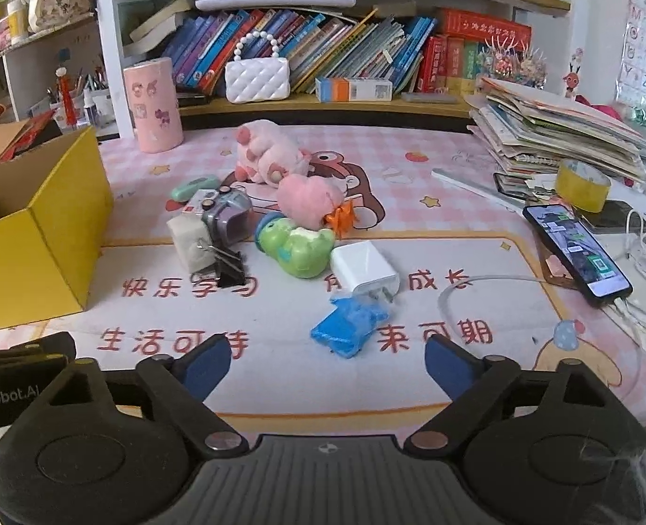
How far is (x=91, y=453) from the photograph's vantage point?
4.5cm

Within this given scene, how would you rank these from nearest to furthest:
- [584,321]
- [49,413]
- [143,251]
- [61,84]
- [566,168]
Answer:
[49,413] → [584,321] → [143,251] → [566,168] → [61,84]

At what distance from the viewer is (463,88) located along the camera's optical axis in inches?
28.26

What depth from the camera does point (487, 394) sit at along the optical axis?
0.070 m

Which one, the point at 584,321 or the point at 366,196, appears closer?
the point at 584,321

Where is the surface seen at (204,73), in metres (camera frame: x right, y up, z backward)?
(-0.258, 0.407, -0.651)

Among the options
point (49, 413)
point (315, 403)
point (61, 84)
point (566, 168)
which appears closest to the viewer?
point (49, 413)

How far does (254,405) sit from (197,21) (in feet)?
2.407

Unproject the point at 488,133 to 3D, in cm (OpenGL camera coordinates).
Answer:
(29.2, 22.6, -53.9)

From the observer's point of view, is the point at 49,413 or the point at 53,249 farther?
the point at 53,249

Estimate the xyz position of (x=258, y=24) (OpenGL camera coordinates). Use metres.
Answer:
(-0.134, 0.488, -0.590)

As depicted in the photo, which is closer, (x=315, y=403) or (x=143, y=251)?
(x=315, y=403)

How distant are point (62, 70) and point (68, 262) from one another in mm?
603

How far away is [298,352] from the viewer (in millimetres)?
263

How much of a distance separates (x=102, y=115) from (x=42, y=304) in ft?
2.207

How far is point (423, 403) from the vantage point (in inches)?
9.00

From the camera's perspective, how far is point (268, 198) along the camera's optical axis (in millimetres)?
435

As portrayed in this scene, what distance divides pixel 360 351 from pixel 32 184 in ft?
1.609

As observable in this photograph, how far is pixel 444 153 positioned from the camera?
55.3cm

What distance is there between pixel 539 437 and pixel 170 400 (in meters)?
0.076

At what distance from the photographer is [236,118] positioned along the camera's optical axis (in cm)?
66.4

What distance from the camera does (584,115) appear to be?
40.0cm

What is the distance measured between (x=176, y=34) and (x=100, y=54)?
36.8cm
